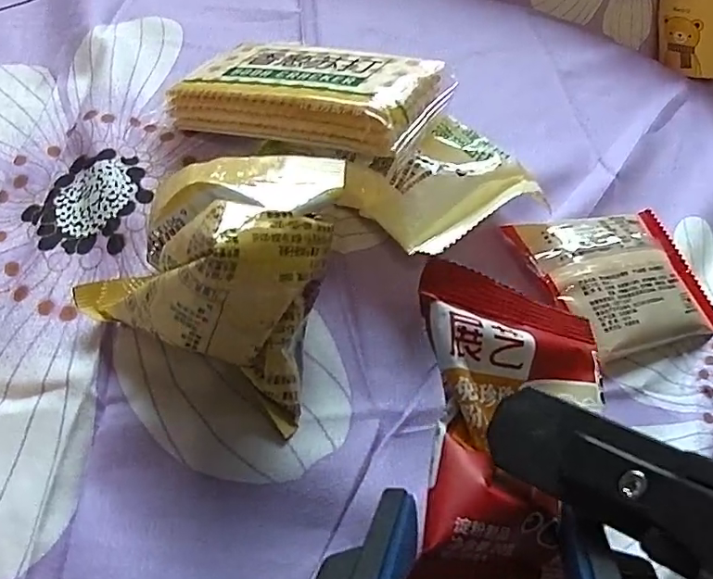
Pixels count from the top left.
Q1. Guess how far the red bubble-tea snack packet is from the lens. [cm] Answer in a sentence. If something is missing from the image, reply 'null'.
A1. The red bubble-tea snack packet is at a depth of 12 cm.

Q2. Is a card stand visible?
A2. No.

Q3. the depth at the spot at (247, 78) (cm)? Answer in a sentence.
A3. Measured from the camera, the spot at (247, 78) is 21 cm away.

Q4. What's the range from the camera to the cracker pack located at (308, 96) (cm)? Answer in a sentence. If something is missing from the image, reply 'null'.
A4. The z-distance from the camera to the cracker pack located at (308, 96) is 19 cm.

Q5. Find the depth of the pale yellow wrapper located at (438, 196). [cm] Answer in a sentence. If something is missing from the image, reply 'null'.
A5. By my estimate, the pale yellow wrapper located at (438, 196) is 19 cm from the camera.

Q6. Between the red-edged beige packet and the spot at (118, 286), which is at greater depth? Answer in a sentence. If something is missing from the image, reply 'null'.
A6. Of the red-edged beige packet and the spot at (118, 286), the more distant from the viewpoint is the red-edged beige packet.

